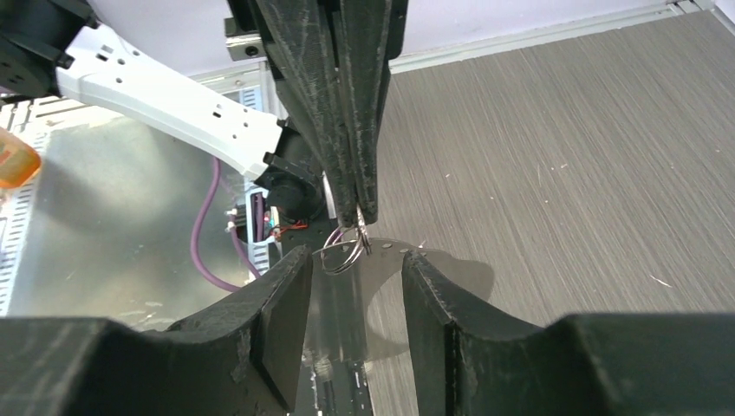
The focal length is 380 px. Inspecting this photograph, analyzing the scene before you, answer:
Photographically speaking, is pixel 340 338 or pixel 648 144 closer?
pixel 340 338

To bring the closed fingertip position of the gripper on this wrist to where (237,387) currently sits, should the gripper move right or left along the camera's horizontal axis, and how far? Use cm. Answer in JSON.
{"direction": "left", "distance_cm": 1.9}

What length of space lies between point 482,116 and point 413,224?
21.8 cm

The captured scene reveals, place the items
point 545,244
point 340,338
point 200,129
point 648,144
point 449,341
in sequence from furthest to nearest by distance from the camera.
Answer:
1. point 648,144
2. point 545,244
3. point 340,338
4. point 200,129
5. point 449,341

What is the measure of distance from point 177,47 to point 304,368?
55.4cm

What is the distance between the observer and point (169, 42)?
0.614 meters

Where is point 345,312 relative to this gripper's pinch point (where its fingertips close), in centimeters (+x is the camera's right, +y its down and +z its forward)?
(-1.9, 10.5, 31.4)

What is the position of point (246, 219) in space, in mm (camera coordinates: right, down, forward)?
(-167, 10, 538)

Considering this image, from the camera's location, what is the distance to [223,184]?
22.43 inches

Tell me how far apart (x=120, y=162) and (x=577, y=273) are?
27.36 inches

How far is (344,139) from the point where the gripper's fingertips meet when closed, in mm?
48

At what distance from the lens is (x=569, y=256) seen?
47.6cm

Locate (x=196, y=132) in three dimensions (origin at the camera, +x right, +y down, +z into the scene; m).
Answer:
(-0.166, -0.080, 0.372)

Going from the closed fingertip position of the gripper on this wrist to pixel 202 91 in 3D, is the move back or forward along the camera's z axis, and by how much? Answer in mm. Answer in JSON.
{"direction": "forward", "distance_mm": 224}

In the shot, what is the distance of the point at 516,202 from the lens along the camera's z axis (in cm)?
51.6

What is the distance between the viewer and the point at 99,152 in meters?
0.616

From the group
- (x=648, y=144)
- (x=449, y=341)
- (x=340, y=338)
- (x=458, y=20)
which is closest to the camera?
(x=449, y=341)

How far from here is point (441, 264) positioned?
485 millimetres

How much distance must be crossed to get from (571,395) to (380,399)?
16.93 inches

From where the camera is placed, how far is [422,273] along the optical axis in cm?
11.2

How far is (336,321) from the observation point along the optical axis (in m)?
0.459

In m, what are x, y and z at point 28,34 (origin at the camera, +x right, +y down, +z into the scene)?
(-0.270, -0.144, 0.299)

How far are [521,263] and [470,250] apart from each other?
0.065 metres

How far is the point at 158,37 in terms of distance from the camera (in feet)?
1.975

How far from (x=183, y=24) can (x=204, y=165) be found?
23.0cm

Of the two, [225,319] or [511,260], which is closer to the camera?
[225,319]

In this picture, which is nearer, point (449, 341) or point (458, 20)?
point (449, 341)
